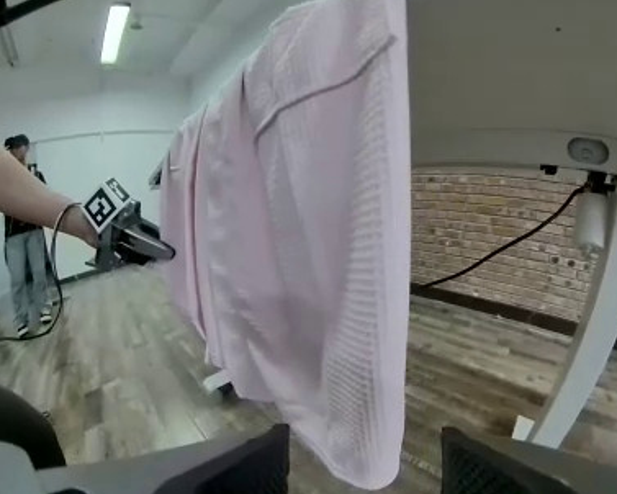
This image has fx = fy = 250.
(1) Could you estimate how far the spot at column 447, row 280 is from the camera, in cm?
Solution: The depth is 150.5cm.
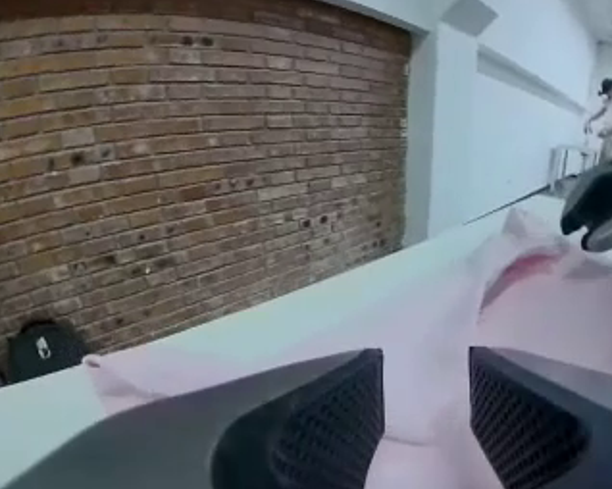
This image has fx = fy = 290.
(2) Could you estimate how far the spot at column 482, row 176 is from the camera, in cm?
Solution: The depth is 208.8cm.
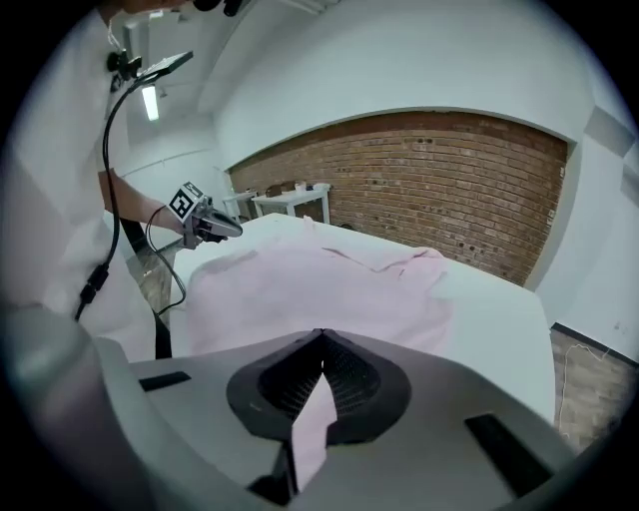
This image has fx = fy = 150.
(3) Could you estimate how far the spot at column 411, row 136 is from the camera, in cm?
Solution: The depth is 86.4cm.
